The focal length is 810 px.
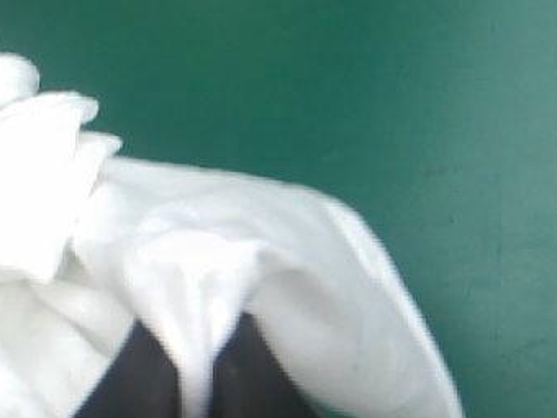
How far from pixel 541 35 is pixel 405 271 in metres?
0.13

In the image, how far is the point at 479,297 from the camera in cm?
38.2

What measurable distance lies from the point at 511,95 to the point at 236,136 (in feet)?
0.46

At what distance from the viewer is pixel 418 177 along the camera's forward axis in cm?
40.4

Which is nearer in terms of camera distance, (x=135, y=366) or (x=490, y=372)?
(x=135, y=366)

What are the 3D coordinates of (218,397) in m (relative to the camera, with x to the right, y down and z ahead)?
(-0.007, 0.021, 0.094)

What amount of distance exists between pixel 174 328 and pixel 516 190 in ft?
1.01

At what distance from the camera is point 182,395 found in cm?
9.7

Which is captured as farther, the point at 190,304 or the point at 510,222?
the point at 510,222

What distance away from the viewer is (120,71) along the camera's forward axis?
1.565 ft

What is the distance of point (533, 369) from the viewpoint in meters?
0.37

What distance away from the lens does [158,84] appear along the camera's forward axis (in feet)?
1.53

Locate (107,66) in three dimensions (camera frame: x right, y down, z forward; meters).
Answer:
(-0.104, -0.087, 0.481)

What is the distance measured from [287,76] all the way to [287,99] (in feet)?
0.04

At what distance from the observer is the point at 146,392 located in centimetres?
9.1

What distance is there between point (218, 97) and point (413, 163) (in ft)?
0.38

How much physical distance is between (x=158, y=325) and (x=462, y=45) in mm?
339

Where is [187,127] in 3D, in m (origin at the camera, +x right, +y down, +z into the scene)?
(-0.051, -0.046, 0.452)

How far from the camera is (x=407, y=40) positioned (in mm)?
424

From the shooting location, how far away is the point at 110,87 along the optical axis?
47.7 centimetres
